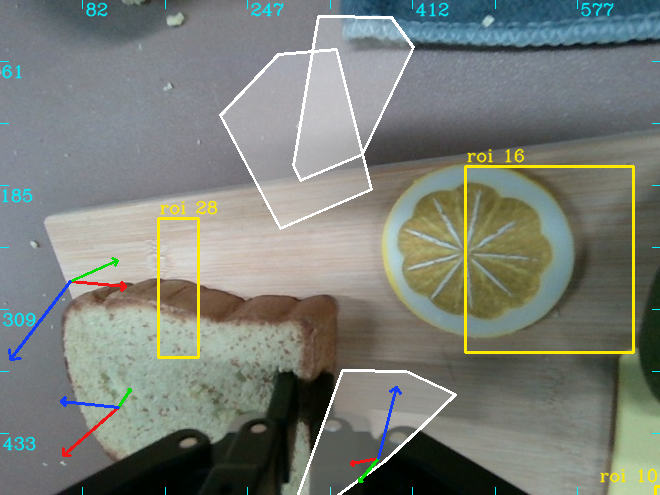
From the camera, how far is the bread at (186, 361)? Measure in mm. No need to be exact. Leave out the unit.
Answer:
163
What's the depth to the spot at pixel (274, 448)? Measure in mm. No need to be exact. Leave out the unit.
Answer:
110
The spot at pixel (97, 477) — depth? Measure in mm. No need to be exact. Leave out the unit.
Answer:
96
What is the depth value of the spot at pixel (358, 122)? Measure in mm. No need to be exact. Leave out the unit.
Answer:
143
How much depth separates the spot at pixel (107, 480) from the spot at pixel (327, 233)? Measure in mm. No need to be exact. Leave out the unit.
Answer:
53
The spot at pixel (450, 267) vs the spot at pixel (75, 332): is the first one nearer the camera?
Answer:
yes
